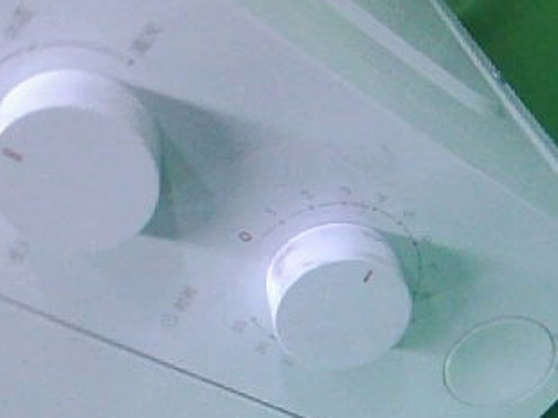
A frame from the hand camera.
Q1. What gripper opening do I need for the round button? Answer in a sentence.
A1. The width of the round button is 0.034 m.

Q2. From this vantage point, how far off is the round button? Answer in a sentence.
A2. The depth at the round button is 0.266 m.

